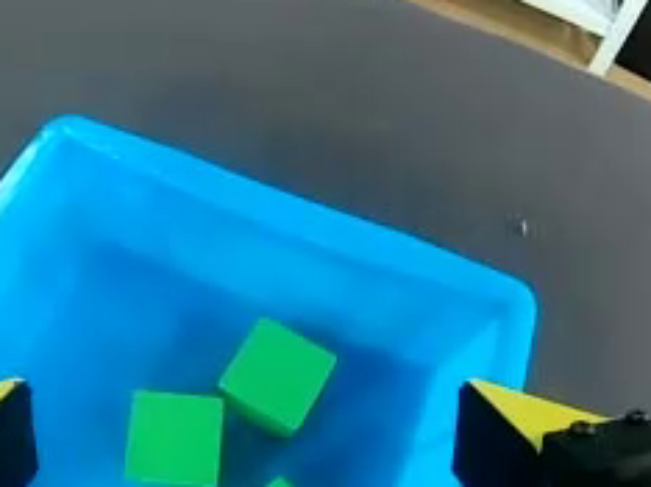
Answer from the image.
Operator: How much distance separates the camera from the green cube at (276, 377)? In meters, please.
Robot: It's about 0.183 m away.
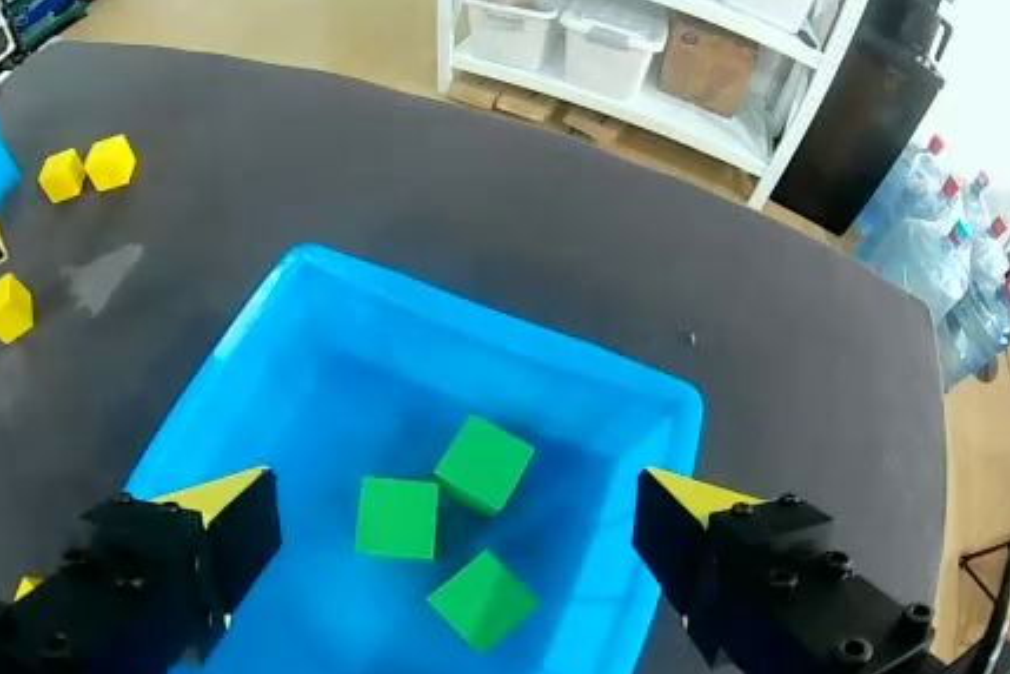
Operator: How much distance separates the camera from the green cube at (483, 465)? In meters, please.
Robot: It's about 0.183 m away.
